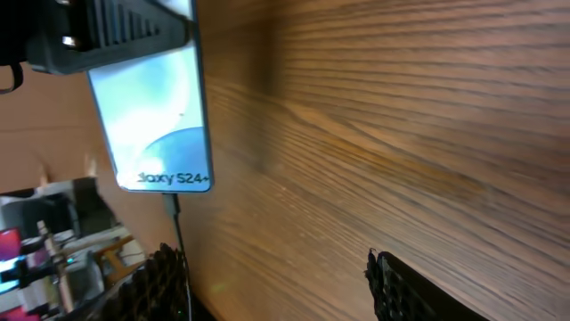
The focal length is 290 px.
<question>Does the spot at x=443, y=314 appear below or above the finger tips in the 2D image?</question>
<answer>Below.</answer>
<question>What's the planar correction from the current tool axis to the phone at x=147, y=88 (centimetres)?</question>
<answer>Left by 9.0 centimetres, up by 3.4 centimetres.</answer>
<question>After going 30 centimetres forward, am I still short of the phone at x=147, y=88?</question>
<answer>No.</answer>
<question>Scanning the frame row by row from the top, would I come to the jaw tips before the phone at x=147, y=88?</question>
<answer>No.</answer>
